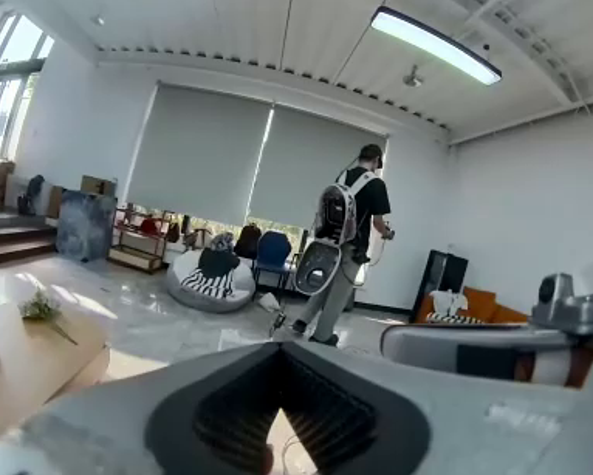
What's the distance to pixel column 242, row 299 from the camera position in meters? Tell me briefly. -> 2.21 meters or so.
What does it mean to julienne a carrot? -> Cut it into thin matchsticks
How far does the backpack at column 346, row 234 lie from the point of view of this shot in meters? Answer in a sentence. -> It's about 1.70 meters away.
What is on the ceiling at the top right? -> It is a long, lit light fixture.
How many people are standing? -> One person is standing.
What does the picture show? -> A wide-angle view of a bright room with white walls, drawn grey blinds and various furniture, where someone stands with gear on their back.
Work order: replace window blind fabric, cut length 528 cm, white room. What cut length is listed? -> 528 cm
